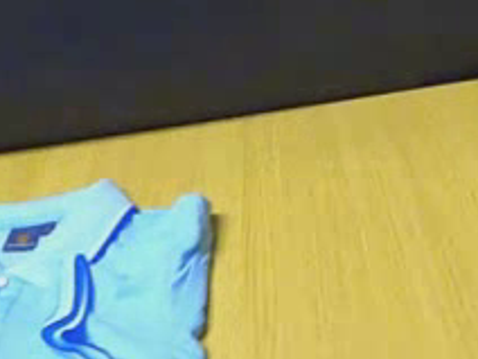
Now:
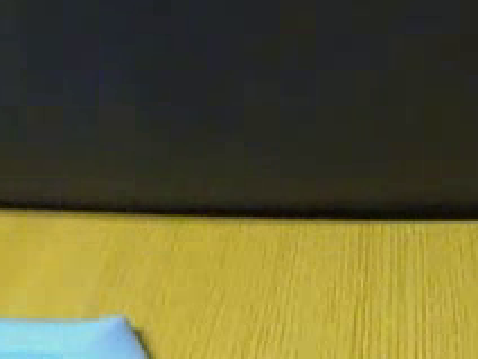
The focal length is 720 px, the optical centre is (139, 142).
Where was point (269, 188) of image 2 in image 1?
[181, 107]
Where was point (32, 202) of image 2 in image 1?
[35, 141]
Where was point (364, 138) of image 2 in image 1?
[231, 67]
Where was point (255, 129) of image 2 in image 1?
[166, 71]
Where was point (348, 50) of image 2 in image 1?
[210, 17]
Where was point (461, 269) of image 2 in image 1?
[301, 132]
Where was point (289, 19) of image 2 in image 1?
[174, 3]
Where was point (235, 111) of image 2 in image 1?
[152, 62]
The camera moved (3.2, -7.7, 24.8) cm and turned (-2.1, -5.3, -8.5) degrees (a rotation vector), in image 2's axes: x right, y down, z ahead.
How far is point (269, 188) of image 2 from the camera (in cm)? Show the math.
In image 1: (181, 107)
Lens distortion: too large to triangulate
Depth by eye ≈ 38.6 cm
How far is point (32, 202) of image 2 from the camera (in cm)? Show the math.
In image 1: (35, 141)
Lens distortion: too large to triangulate
Depth by eye ≈ 43.2 cm
